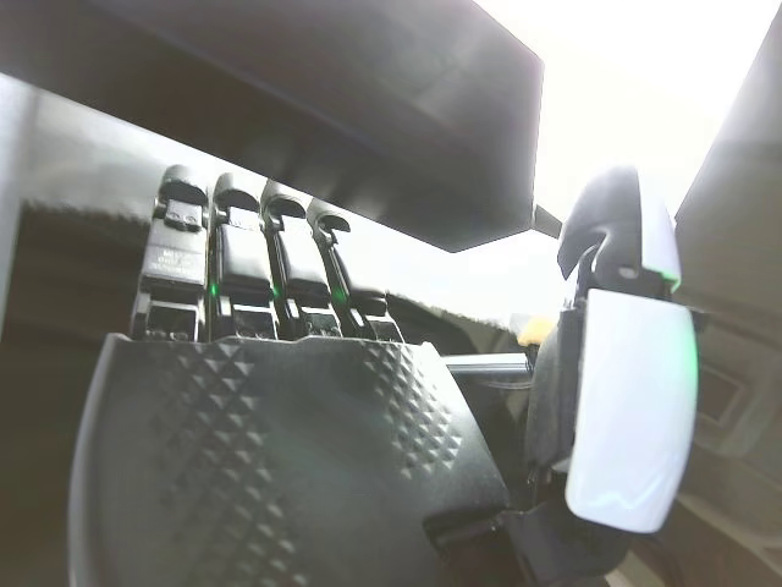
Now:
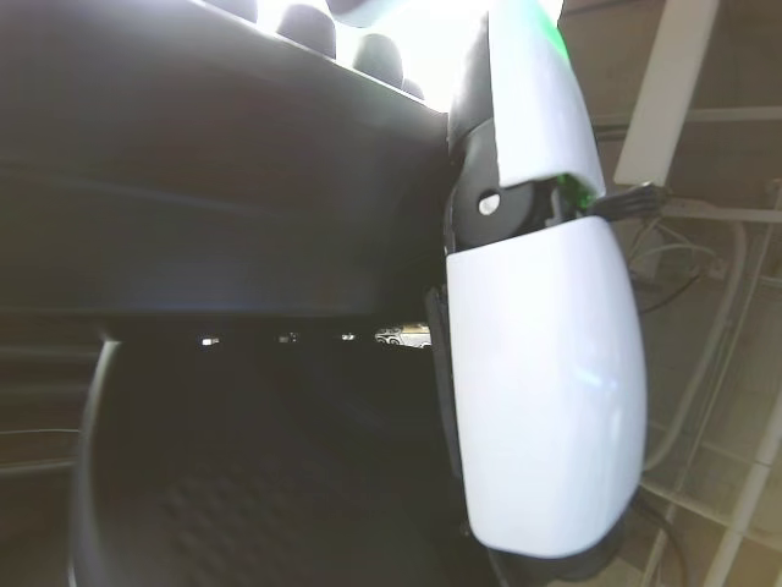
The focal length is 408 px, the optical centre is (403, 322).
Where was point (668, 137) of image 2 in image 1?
out of view
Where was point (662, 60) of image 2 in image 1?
out of view
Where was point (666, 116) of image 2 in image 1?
out of view
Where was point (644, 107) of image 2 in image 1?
out of view
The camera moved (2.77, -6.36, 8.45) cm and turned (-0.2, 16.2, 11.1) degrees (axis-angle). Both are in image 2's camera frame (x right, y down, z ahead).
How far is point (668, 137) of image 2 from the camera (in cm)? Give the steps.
Match in image 1: out of view, so can't triangulate
Depth ~ 165.4 cm
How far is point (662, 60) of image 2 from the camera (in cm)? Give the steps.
Match in image 1: out of view, so can't triangulate
Depth ~ 163.0 cm
